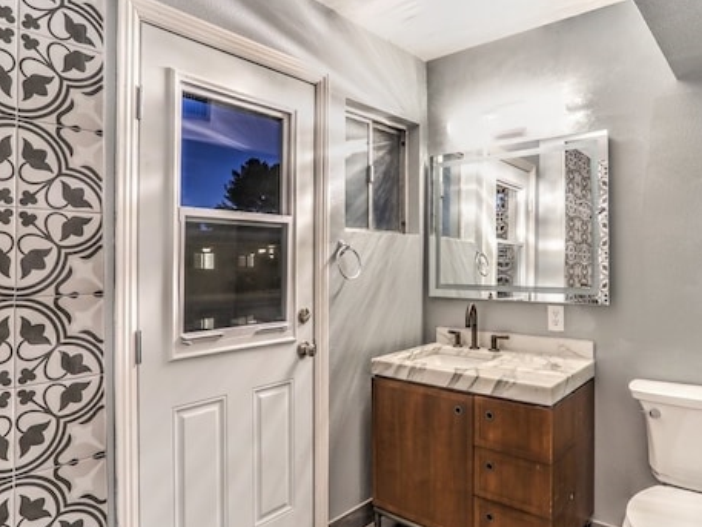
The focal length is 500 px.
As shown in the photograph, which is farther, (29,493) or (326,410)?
(326,410)

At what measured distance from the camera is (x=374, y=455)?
7.45ft

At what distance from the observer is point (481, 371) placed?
1.97 meters

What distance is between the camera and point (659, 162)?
203 cm

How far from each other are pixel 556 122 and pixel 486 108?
38 cm

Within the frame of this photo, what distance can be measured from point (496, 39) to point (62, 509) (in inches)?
103

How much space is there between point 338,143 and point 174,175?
819 millimetres

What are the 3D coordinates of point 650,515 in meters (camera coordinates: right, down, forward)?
(1.00, 0.84, 1.59)

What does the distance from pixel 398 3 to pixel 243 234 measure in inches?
47.8

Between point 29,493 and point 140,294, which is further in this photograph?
point 140,294

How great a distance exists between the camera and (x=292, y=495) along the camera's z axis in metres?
2.03

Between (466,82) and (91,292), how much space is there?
2067 millimetres

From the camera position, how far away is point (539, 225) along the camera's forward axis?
2.31m

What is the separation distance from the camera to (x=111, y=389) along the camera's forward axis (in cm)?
150

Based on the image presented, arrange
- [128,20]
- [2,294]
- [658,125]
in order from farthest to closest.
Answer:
[658,125] → [128,20] → [2,294]

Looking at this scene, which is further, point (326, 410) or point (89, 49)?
point (326, 410)

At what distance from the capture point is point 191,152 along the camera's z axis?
1.74m

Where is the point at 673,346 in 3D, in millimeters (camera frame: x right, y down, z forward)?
(1315, 339, 1966)

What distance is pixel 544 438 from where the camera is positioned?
1.74m

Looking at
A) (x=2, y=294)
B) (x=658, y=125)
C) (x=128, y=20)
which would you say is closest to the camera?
(x=2, y=294)

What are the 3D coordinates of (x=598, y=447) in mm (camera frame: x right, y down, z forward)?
(1096, 817, 2130)

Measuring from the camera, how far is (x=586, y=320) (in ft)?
7.18

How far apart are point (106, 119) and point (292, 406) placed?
4.08 ft
